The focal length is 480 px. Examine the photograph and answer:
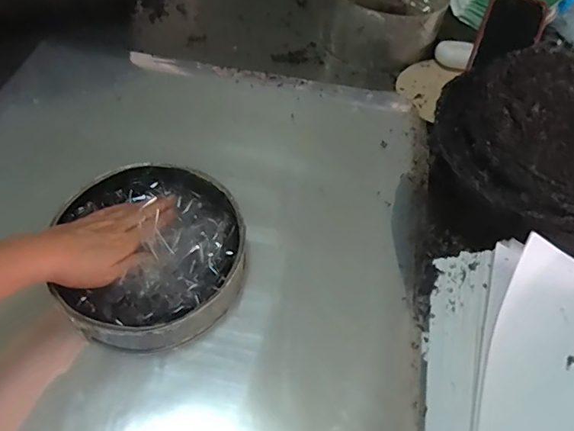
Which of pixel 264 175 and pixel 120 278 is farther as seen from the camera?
pixel 264 175

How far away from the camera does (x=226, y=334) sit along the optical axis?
0.47m

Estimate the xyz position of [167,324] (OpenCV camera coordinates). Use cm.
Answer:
(-10.1, 9.1, 41.1)

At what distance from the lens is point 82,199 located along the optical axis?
0.49 metres

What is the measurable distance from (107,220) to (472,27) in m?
0.58

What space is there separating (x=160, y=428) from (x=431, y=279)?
0.30 meters

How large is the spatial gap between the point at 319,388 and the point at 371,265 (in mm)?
136

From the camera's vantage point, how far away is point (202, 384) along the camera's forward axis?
44.1cm

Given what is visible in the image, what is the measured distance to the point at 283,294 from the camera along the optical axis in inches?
19.70

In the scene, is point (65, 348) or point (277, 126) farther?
point (277, 126)

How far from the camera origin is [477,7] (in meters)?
0.69

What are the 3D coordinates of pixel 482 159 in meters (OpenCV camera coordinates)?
(0.194, -0.056, 0.486)

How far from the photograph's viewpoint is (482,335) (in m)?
0.46

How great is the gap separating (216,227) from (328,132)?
0.22 m

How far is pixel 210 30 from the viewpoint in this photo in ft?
2.46

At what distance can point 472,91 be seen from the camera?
1.658 ft

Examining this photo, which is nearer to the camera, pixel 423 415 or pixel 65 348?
pixel 423 415

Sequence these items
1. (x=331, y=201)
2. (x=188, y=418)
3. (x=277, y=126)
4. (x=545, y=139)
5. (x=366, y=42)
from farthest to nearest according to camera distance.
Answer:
(x=366, y=42) → (x=277, y=126) → (x=331, y=201) → (x=545, y=139) → (x=188, y=418)

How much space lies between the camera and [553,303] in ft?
1.53

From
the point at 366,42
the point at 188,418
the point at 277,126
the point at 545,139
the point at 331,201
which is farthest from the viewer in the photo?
the point at 366,42

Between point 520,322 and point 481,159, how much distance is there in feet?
0.51

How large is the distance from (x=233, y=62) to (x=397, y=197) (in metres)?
0.34

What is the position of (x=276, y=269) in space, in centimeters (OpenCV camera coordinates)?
(-1.2, 5.6, 51.2)
